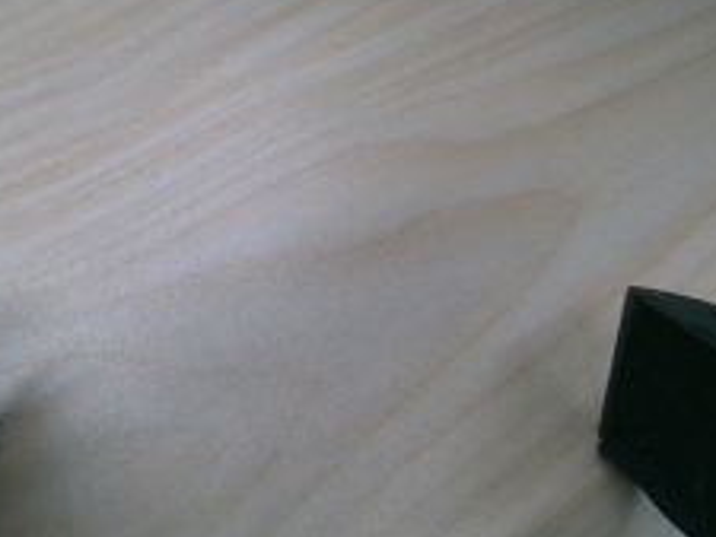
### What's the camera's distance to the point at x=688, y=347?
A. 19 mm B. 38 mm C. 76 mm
C

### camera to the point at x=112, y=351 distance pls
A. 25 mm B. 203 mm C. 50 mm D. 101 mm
D

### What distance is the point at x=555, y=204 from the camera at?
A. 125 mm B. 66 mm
A

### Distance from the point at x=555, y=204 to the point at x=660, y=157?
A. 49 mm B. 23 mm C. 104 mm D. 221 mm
B

